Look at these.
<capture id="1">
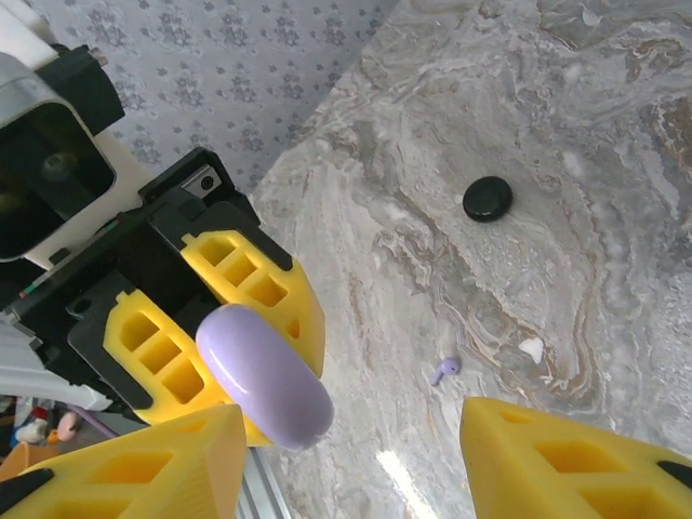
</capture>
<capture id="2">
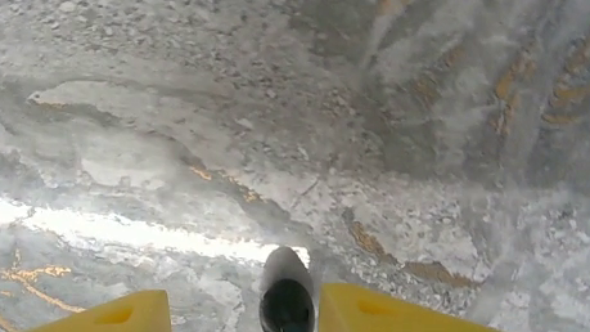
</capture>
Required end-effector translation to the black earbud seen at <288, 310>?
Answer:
Right 11 millimetres, down 22 millimetres, forward 21 millimetres
